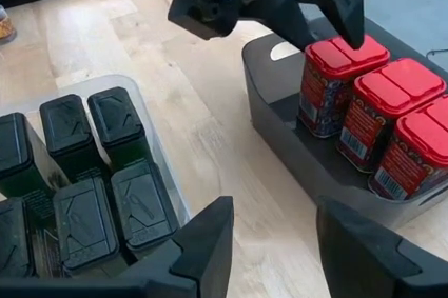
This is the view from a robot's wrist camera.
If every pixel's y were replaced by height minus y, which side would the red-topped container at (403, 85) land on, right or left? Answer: right
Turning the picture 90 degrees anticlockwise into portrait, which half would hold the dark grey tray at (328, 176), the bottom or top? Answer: top
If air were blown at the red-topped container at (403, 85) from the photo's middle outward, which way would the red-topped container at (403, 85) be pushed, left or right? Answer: right
